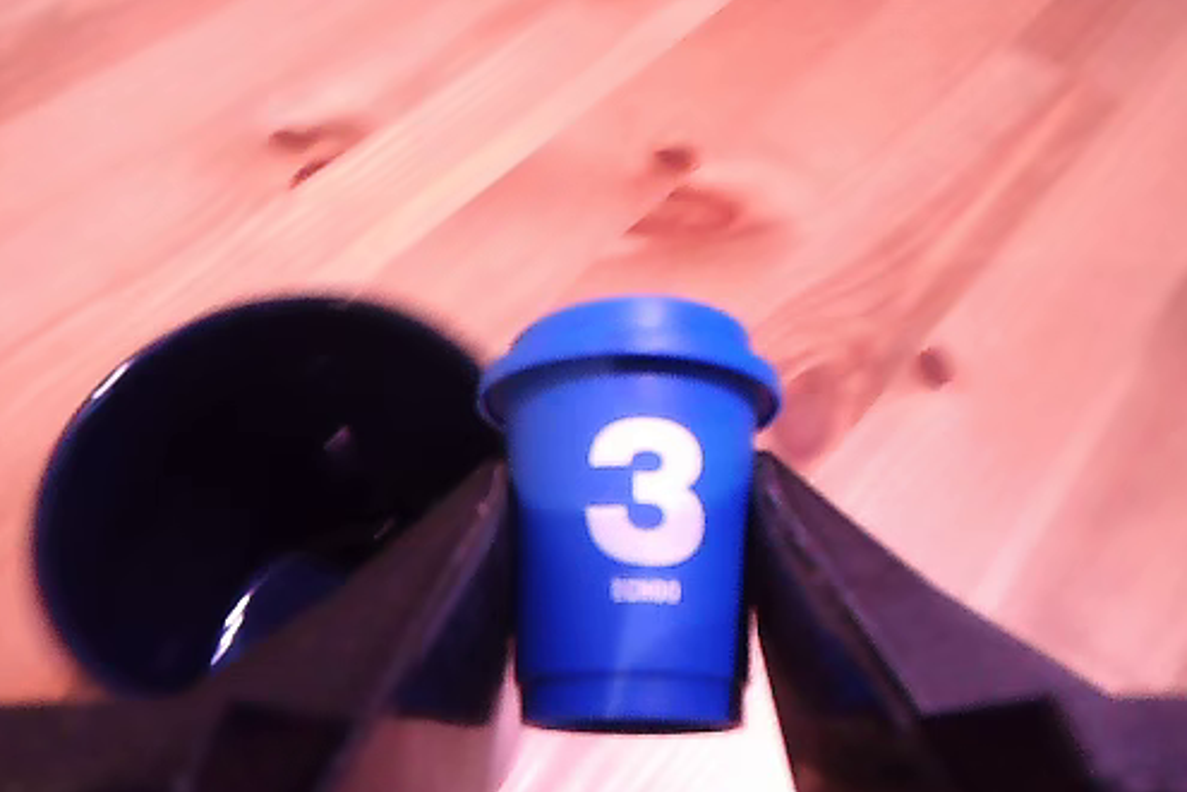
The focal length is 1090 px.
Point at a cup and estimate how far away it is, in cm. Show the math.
Position in the image: (631, 402)
Edges: (629, 298), (629, 730)
Span in the image = 730 - 298 = 432 px
True span ≈ 4.2 cm
Depth = focal length × true span / span in the image = 1090 × 4.2 / 432 = 10.6 cm
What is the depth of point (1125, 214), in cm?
35.9
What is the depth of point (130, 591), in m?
0.206
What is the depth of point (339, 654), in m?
0.087
